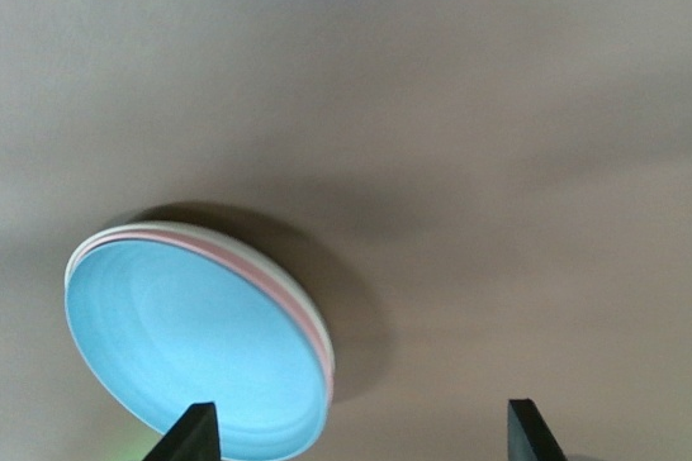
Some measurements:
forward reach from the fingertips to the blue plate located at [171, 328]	19.1 centimeters
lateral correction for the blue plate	Left
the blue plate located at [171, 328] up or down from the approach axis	Down
